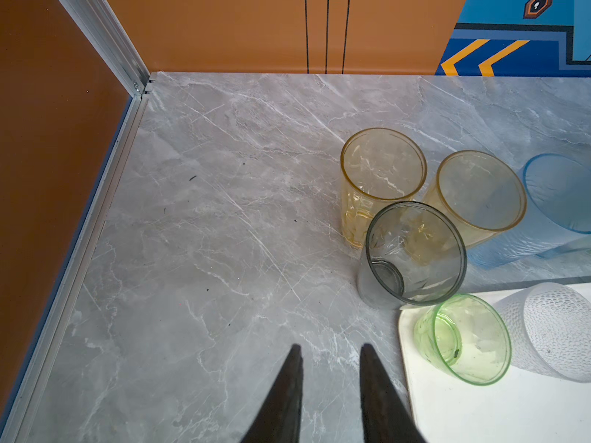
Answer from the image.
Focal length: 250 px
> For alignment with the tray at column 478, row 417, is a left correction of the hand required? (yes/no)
no
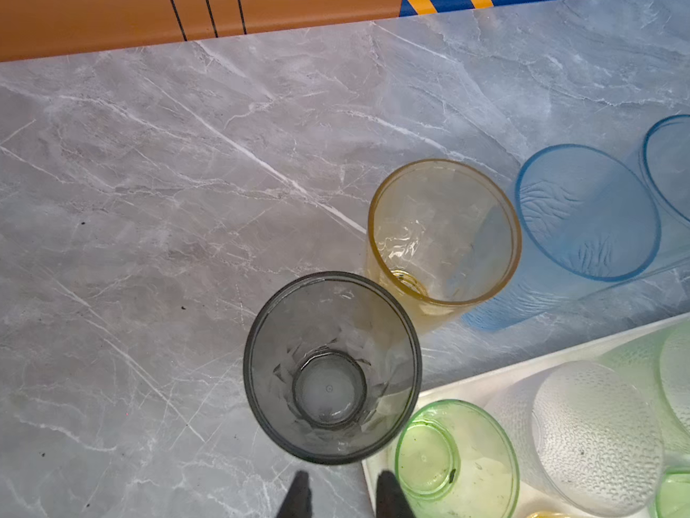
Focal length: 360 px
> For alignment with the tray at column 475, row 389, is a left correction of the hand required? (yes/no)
no
